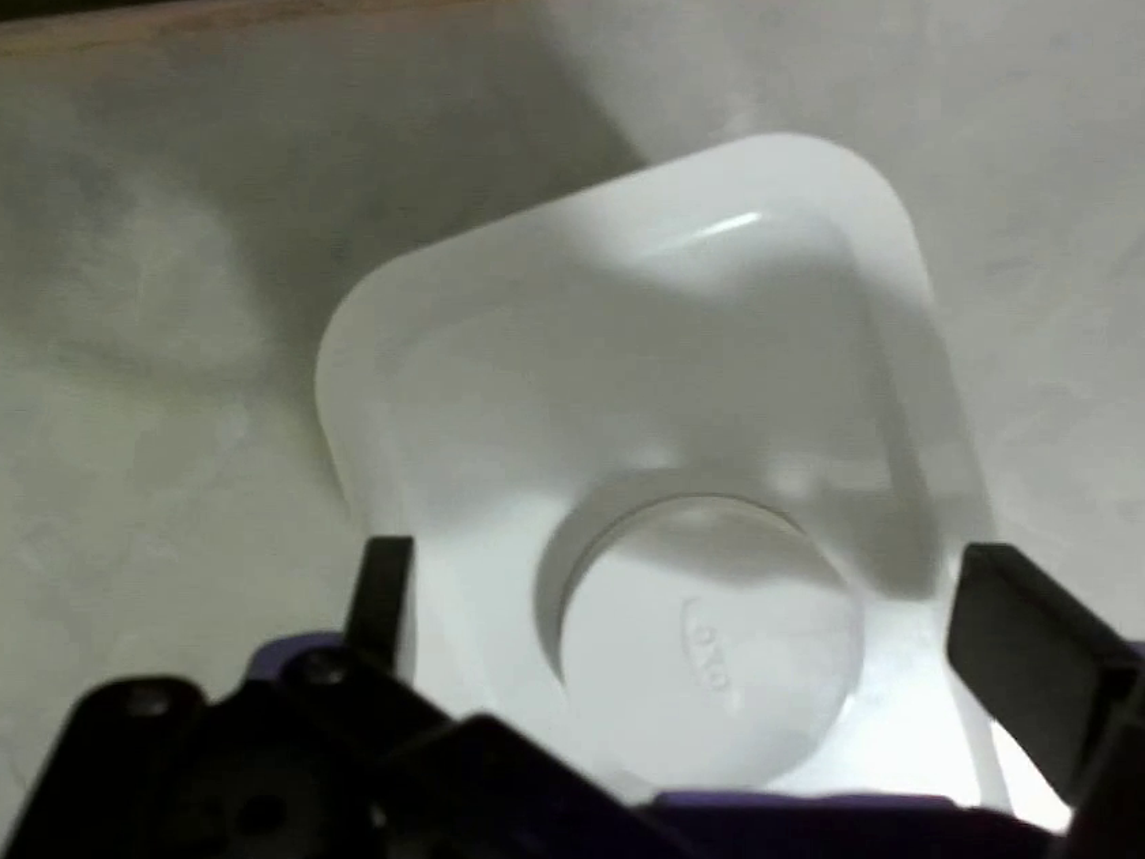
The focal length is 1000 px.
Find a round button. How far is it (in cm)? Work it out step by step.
Location: (710, 648)
Opposite edges: (589, 562), (827, 732)
Apparent size = √((827 − 589)² + (732 − 562)²) = 292 px
True size ≈ 5.1 cm
Distance = focal length × true size ÷ apparent size = 1000 × 5.1 ÷ 292 = 17.5 cm
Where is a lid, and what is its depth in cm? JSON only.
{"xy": [643, 336], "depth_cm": 17.2}
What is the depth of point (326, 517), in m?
0.35
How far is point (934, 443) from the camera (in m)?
0.17
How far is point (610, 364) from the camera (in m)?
0.17
